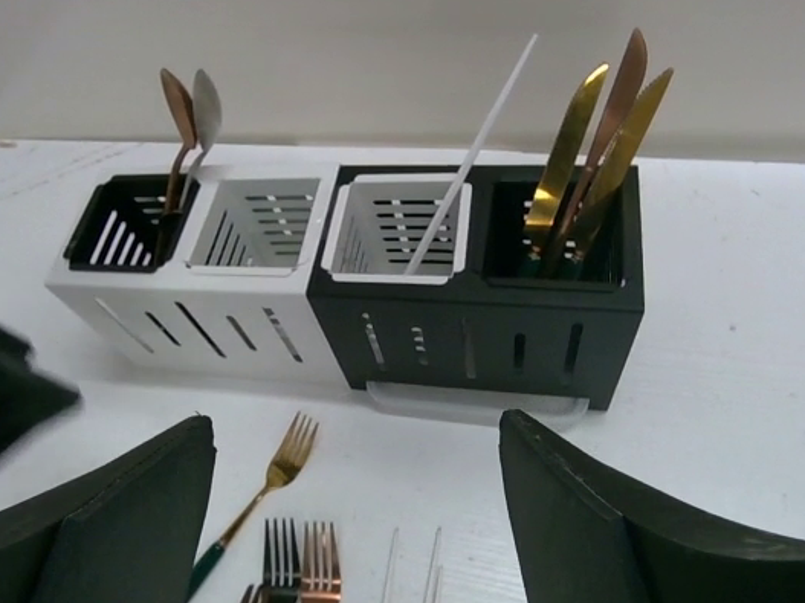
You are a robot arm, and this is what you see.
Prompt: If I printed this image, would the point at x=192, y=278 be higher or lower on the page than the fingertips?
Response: Higher

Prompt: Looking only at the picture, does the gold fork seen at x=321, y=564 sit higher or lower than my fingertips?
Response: Lower

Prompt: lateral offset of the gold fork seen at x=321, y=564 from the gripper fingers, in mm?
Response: Left by 31 mm

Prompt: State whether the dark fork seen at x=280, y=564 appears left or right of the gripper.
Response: Left

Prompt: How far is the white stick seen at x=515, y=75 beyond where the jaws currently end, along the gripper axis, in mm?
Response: 254 mm

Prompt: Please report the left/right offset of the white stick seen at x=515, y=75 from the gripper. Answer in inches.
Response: Right by 3.3 in

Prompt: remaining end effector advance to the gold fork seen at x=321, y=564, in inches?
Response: 2.5 in

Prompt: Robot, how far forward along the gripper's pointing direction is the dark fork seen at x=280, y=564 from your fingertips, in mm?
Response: 67 mm

